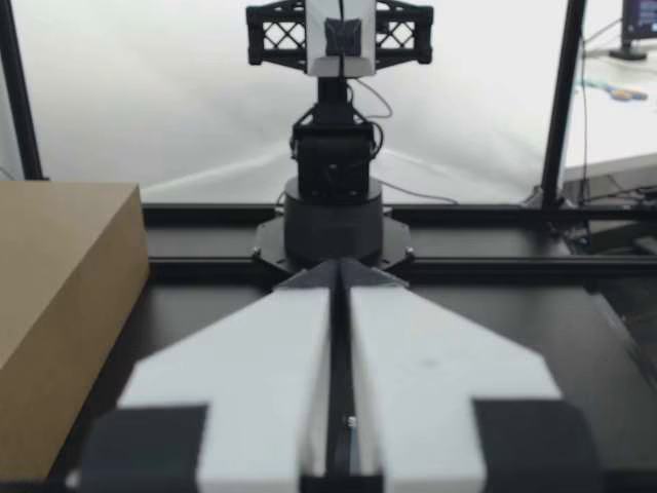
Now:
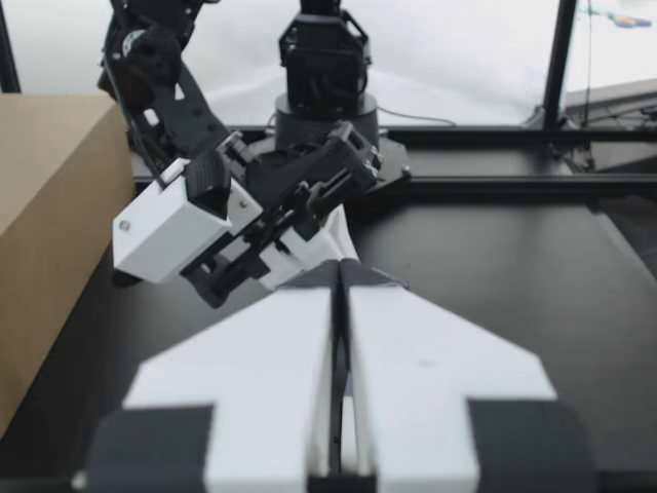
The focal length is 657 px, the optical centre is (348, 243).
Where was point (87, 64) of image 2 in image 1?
[106, 146]
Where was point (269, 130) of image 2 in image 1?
[278, 209]
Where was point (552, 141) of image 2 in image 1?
[551, 220]
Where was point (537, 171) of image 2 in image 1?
[536, 251]
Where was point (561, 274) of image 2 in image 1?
[559, 359]
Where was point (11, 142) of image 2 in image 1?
[36, 232]
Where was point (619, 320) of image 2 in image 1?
[616, 407]
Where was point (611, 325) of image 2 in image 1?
[608, 412]
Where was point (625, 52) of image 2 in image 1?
[622, 127]
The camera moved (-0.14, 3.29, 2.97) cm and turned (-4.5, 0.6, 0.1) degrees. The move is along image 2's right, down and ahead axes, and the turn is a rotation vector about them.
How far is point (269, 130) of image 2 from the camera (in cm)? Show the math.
In image 1: (278, 209)
Lens distortion: small
With the camera's turn undone = (278, 209) rotated by (4.5, -0.6, -0.1) degrees = (270, 157)
Shift in y = 157 - 130 = 27 px
Pixels from centre = 157 - 243 = -86 px
Depth = (focal length · move down - pixels from centre · move ahead) / shift = (657 · 3.29 - (-86) · 2.97) / 27 = (2161.53 - (-255.42)) / 27 = 2416.95 / 27 = 89.5 cm
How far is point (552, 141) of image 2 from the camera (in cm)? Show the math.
In image 1: (551, 220)
Lens distortion: small
With the camera's turn undone = (551, 220) rotated by (4.5, -0.6, -0.1) degrees = (545, 168)
Shift in y = 168 - 141 = 27 px
Pixels from centre = 168 - 243 = -75 px
Depth = (focal length · move down - pixels from centre · move ahead) / shift = (657 · 3.29 - (-75) · 2.97) / 27 = (2161.53 - (-222.75)) / 27 = 2384.28 / 27 = 88.3 cm
